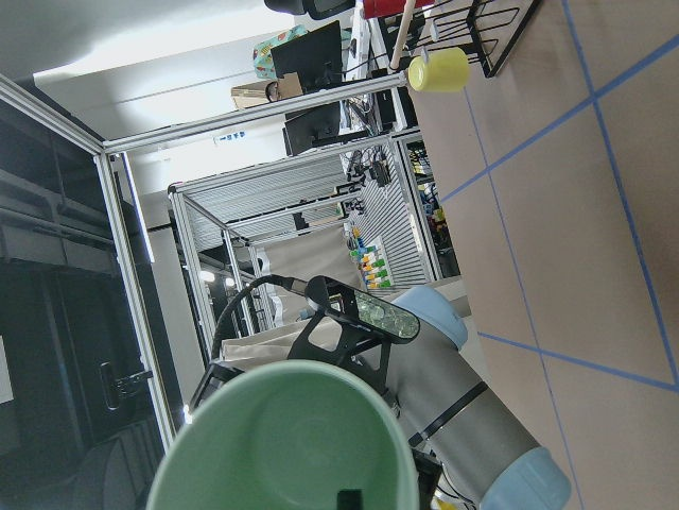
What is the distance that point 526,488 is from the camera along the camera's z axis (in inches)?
14.39

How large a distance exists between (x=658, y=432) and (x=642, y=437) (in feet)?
0.165

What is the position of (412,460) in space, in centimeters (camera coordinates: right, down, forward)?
(1.9, 5.5, 13.0)

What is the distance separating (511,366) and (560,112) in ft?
2.330

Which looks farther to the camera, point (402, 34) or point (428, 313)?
point (402, 34)

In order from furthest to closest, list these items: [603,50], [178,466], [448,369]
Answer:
[603,50] → [448,369] → [178,466]

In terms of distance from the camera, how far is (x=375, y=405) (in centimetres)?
13.2

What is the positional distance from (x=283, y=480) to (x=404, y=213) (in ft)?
6.749

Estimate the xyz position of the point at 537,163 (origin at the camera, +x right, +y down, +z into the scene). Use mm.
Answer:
(339, -155, 841)

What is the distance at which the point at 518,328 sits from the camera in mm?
1129

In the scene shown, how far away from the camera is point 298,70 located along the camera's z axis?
7.247 ft

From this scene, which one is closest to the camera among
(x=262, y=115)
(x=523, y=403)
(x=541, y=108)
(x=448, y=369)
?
(x=448, y=369)

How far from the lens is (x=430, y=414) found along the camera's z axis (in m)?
0.404

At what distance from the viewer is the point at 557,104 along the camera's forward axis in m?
0.735

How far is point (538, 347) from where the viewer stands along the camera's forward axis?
1041 mm

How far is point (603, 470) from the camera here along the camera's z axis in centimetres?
90.1

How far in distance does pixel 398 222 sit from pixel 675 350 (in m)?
1.727

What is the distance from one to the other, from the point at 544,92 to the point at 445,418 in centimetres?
57.9

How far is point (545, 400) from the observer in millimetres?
1079

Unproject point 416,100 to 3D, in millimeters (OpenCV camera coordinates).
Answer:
(223, -445, 1426)

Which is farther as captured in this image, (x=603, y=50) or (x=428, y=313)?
(x=603, y=50)

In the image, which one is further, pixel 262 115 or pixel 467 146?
pixel 262 115

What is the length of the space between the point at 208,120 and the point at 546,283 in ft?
3.482
